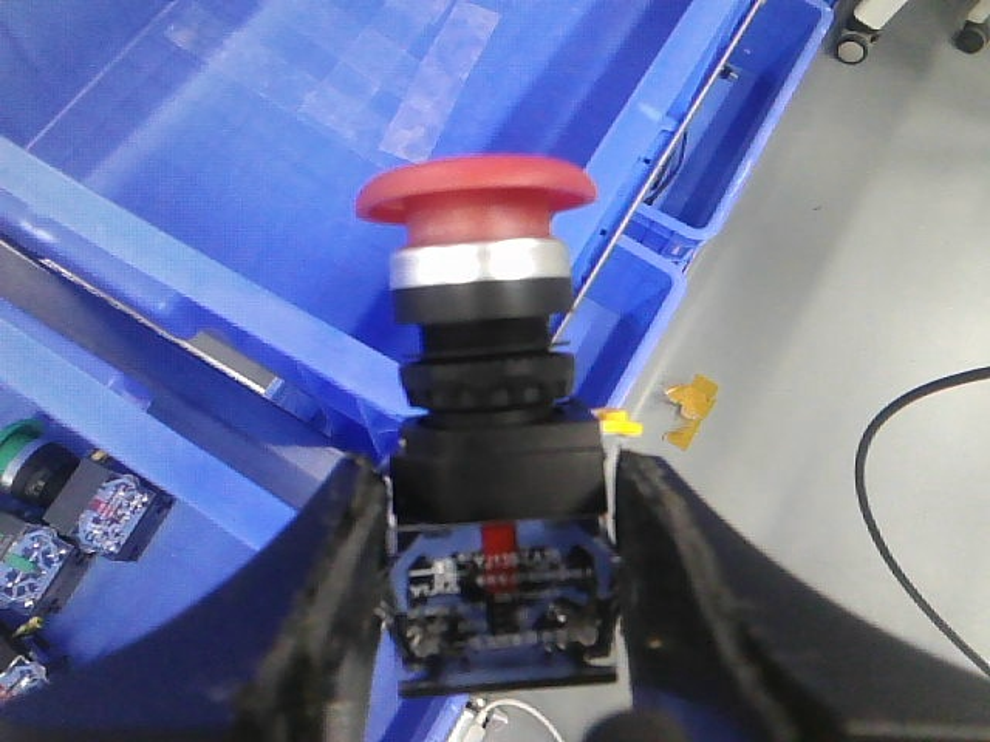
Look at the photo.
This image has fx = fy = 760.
Between the glossy red round-capped button and the blue crate at (191, 142), the more distant from the lens is the blue crate.
Between the blue crate at (191, 142) and the glossy red round-capped button at (483, 197), the distance is 15 inches.
